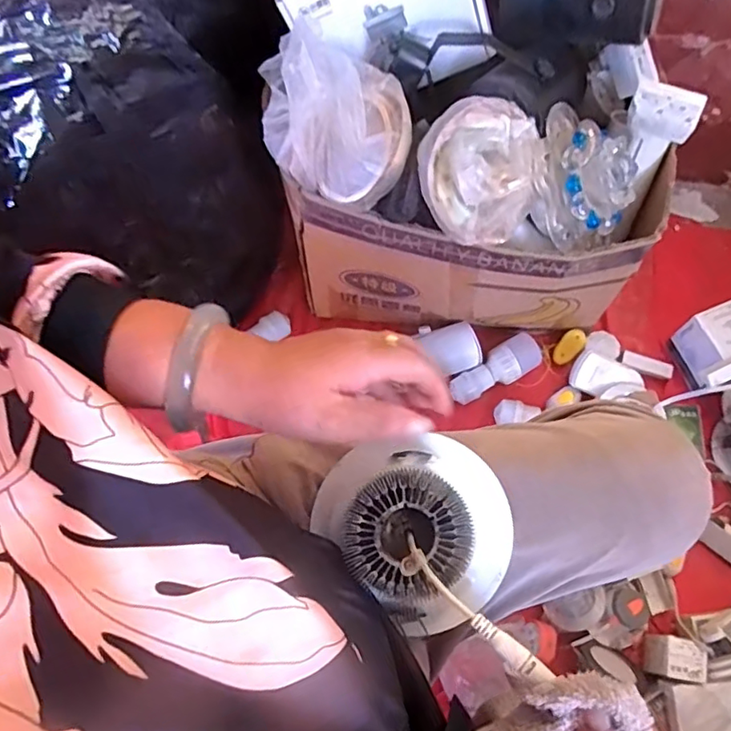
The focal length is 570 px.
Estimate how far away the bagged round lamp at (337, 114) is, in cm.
57.6
